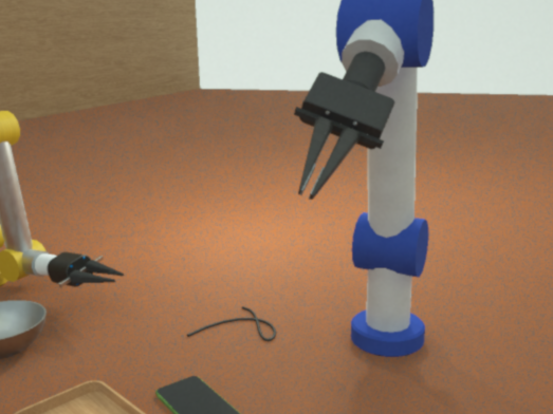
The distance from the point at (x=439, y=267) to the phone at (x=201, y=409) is 73.7cm.
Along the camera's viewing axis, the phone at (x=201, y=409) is 88.2cm out.
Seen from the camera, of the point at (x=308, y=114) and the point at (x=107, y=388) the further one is the point at (x=107, y=388).
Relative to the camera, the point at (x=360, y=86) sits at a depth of 73.8cm.
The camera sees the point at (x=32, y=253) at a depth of 127.5cm.
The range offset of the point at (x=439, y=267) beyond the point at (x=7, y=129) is 20.0cm.
